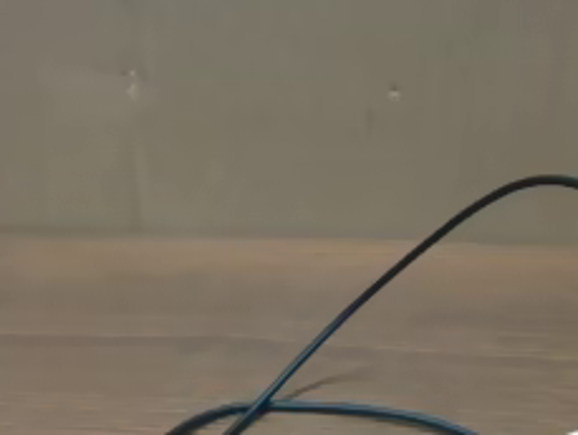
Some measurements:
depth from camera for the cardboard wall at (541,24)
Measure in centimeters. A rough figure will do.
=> approx. 57 cm
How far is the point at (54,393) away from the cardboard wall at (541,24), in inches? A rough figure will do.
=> approx. 16 in
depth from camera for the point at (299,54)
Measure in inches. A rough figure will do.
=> approx. 23 in
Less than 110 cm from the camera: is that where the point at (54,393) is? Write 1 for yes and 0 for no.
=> 1
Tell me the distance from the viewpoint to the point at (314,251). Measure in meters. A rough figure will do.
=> approx. 0.62 m
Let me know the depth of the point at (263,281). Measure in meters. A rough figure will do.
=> approx. 0.57 m
